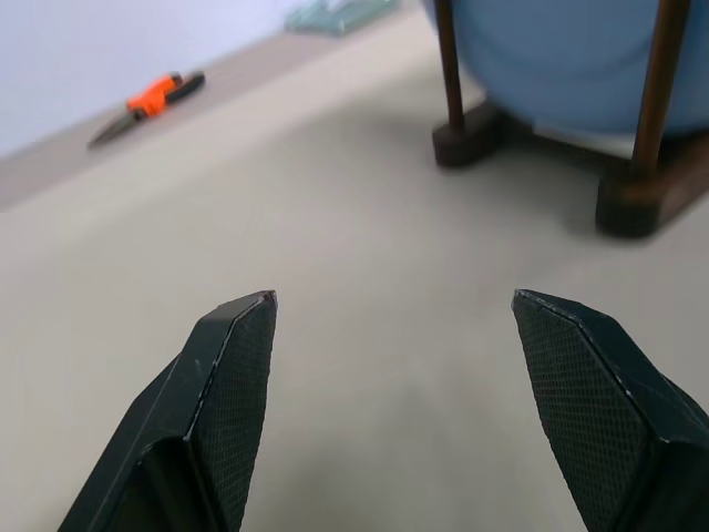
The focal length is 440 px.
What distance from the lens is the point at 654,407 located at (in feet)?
0.198

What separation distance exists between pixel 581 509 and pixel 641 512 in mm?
15

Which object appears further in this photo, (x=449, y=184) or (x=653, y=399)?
(x=449, y=184)

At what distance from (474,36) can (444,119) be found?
3.56 inches

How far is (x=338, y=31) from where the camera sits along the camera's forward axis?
54.2 centimetres

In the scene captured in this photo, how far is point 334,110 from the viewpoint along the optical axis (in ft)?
1.119

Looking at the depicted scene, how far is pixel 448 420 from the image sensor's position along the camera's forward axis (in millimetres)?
112

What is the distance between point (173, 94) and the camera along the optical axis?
494 mm

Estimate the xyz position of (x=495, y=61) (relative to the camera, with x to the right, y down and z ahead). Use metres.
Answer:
(0.061, -0.089, 0.187)

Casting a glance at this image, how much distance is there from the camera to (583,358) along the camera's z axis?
72mm

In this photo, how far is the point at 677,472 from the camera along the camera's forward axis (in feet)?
0.187

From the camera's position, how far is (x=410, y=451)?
0.350ft

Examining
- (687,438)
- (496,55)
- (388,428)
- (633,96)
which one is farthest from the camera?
(496,55)

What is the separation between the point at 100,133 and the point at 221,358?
1.685 feet

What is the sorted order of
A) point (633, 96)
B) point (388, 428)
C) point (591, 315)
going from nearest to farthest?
1. point (591, 315)
2. point (388, 428)
3. point (633, 96)

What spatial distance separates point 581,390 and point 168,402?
0.216 ft

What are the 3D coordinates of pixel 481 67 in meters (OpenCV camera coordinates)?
(0.058, -0.091, 0.197)

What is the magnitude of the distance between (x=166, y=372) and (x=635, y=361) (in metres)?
0.073

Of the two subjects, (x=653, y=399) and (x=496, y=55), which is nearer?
(x=653, y=399)

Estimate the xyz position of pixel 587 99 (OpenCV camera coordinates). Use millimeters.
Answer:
(87, -63, 162)

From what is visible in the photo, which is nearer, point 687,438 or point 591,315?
point 687,438

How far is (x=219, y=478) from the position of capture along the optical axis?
0.213 feet

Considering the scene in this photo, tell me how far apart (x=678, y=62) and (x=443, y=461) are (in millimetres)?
138
